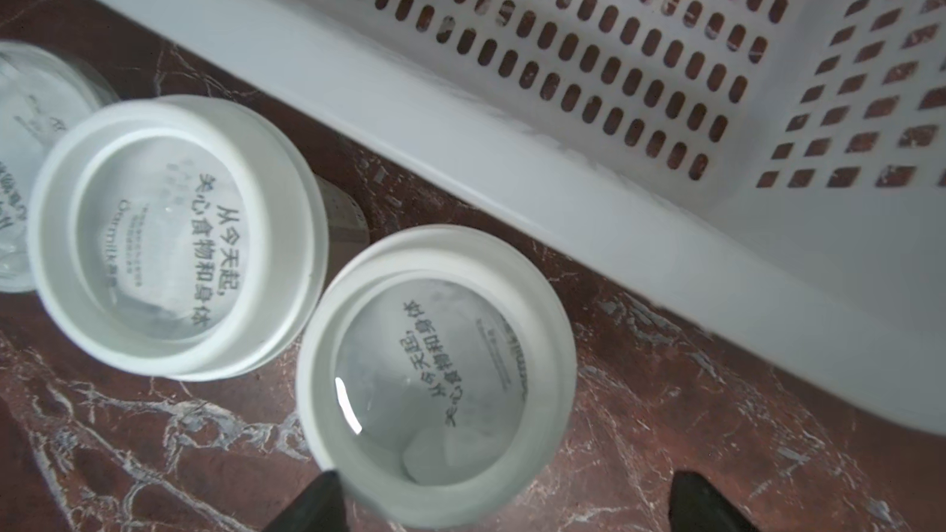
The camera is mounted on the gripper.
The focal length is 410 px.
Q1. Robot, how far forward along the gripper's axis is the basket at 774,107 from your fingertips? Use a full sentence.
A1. To be level with the basket at 774,107, the gripper must still advance 103 millimeters.

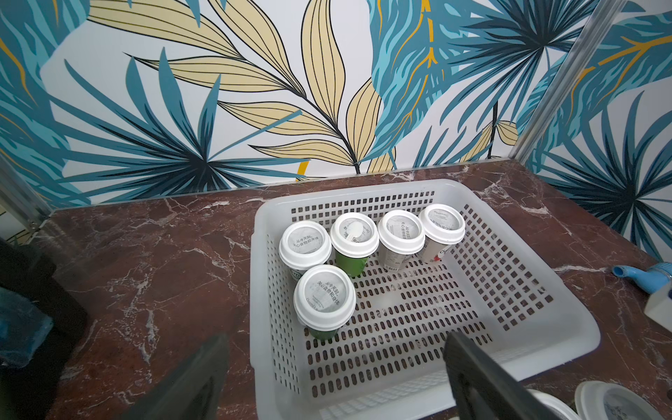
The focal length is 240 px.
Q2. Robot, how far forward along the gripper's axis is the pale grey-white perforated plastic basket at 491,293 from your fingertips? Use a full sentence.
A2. To be level with the pale grey-white perforated plastic basket at 491,293, the gripper must still advance 194 millimeters.

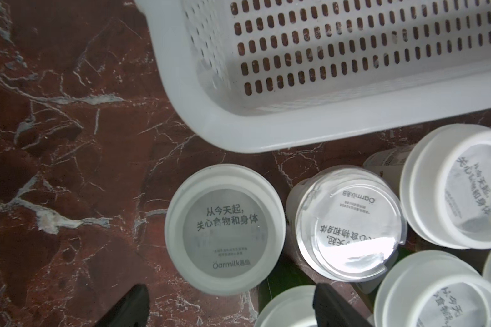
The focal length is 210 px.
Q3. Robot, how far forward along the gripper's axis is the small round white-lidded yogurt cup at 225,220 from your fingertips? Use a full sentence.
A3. To be level with the small round white-lidded yogurt cup at 225,220, the gripper must still advance 40 millimeters.

